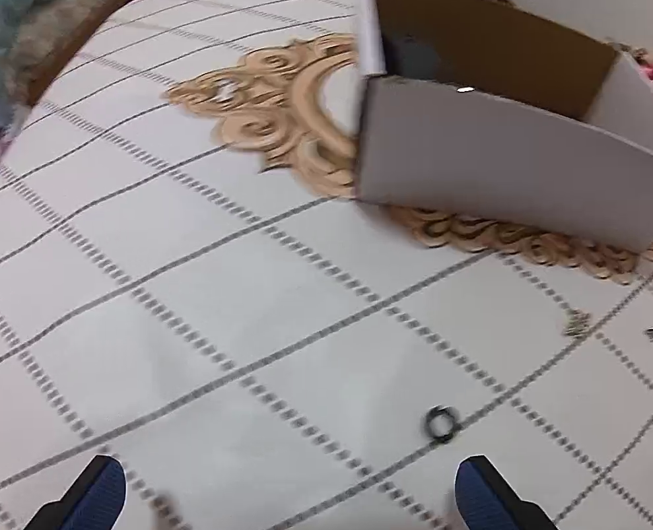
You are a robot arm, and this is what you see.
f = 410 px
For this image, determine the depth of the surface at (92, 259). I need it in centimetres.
From where the picture was taken, the surface at (92, 259) is about 16 centimetres away.
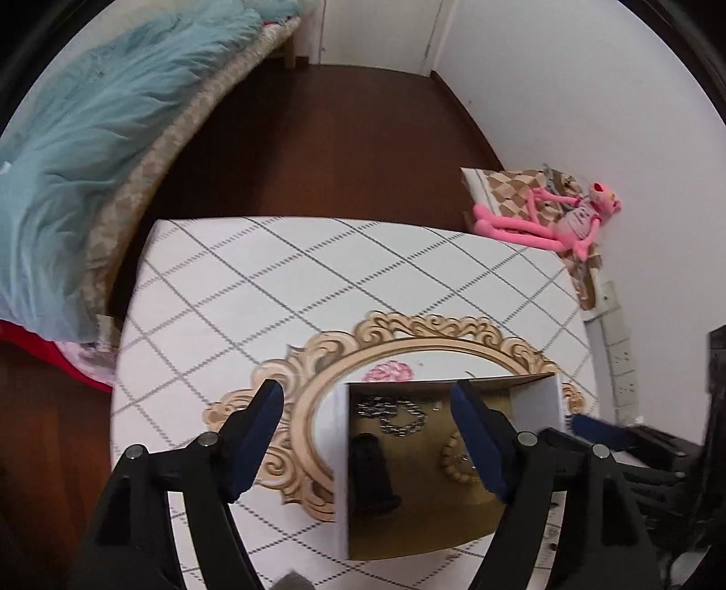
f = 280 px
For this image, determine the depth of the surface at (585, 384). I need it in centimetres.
From where the picture was taken, the surface at (585, 384) is about 26 centimetres away.
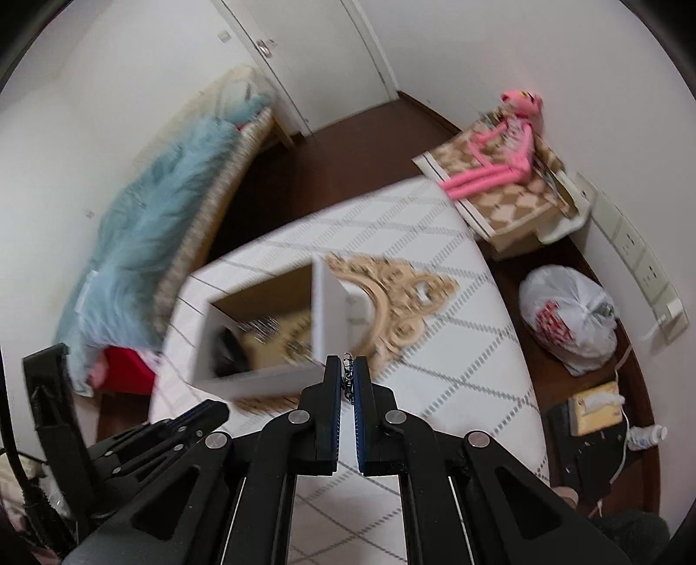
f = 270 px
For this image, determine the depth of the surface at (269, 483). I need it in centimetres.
From where the picture was taken, the surface at (269, 483) is about 5 centimetres away.
